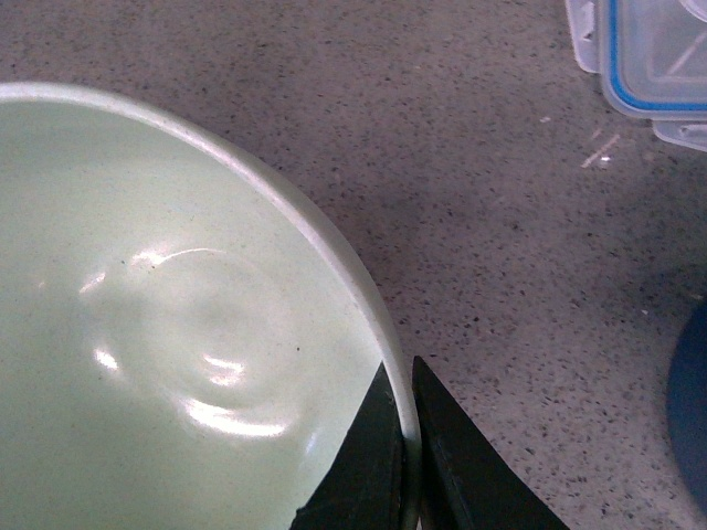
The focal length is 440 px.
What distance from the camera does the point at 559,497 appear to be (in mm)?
203

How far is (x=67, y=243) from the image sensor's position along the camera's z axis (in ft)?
0.43

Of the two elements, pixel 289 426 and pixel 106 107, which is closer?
pixel 106 107

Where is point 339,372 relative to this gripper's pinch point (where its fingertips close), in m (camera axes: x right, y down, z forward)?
(-0.012, 0.007, 0.025)

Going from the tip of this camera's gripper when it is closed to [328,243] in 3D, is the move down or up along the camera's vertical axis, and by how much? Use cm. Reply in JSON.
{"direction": "up", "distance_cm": 2.7}

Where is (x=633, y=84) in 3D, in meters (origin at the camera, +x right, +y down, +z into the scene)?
(0.138, -0.092, 0.215)

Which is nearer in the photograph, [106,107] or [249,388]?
[106,107]

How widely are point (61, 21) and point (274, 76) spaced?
0.15 m

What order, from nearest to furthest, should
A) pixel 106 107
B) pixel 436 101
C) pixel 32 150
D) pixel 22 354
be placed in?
pixel 106 107 → pixel 32 150 → pixel 22 354 → pixel 436 101

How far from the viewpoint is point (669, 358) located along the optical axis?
20.5 centimetres

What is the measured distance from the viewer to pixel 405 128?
0.786 feet

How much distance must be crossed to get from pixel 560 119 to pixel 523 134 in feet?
0.07

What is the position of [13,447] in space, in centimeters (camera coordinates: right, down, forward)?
(-10.4, 5.4, 13.3)

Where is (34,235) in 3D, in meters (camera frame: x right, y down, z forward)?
(-0.093, -0.010, 0.127)

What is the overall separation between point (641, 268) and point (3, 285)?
25.8 centimetres

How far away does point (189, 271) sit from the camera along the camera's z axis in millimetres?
138

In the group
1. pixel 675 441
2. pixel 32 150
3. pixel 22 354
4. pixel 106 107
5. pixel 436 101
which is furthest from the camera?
pixel 436 101

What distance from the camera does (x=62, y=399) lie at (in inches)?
5.53

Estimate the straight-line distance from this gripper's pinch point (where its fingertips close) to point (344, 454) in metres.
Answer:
0.03

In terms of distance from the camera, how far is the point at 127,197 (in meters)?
0.12

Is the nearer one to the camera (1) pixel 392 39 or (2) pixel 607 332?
(2) pixel 607 332

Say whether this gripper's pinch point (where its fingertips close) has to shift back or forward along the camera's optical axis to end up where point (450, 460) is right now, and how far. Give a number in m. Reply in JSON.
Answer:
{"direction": "back", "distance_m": 0.032}

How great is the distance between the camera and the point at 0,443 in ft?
0.43

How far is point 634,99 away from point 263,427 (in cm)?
22.8

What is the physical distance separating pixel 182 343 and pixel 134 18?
23.9cm

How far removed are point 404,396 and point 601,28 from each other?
23.7 cm

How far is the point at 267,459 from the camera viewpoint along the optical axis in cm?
13.9
